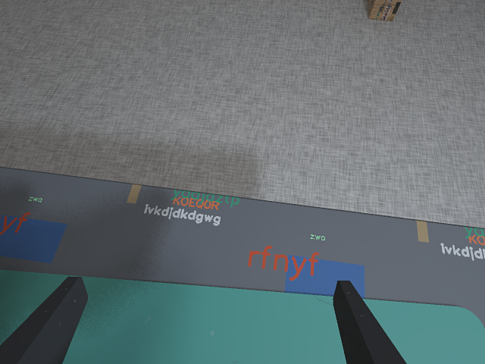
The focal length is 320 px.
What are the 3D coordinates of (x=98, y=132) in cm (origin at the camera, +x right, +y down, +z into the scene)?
(-58.8, -20.3, 131.1)

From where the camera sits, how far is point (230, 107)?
1.357 metres

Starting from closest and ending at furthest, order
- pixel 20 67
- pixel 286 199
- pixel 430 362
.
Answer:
1. pixel 430 362
2. pixel 286 199
3. pixel 20 67

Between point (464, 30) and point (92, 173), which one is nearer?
point (92, 173)

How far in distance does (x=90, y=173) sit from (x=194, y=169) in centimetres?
40.0

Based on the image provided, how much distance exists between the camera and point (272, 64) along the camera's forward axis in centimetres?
146.6

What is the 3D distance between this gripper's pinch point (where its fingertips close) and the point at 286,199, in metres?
1.053

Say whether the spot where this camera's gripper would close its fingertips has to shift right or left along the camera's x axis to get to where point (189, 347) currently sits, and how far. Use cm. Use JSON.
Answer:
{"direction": "left", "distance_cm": 2.4}

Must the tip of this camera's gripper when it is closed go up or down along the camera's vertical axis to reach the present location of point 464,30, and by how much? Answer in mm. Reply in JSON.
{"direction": "up", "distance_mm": 772}

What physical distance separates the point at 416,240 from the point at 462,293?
1.83 inches

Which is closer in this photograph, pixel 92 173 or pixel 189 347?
pixel 189 347

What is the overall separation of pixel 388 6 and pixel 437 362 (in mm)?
1712

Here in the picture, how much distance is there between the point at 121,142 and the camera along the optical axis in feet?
4.224

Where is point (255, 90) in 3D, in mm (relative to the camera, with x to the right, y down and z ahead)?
(58, -402, 1400)

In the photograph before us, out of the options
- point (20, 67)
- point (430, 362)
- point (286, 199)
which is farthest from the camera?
point (20, 67)

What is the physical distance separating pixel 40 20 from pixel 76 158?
2.964 feet

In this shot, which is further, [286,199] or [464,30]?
[464,30]

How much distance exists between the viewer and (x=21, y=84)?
4.711ft

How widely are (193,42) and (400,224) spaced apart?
1505mm

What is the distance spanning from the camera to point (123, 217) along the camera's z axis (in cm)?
26.7

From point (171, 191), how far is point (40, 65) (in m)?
1.592

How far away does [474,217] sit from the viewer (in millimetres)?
1122

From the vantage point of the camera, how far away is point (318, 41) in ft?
5.022

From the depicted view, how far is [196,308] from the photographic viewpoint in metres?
0.232

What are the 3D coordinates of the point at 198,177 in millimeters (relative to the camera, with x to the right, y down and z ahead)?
(-167, -16, 1209)

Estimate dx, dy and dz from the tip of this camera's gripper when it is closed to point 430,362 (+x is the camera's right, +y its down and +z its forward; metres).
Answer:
(0.138, 0.079, 0.090)

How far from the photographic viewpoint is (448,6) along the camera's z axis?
1.630 metres
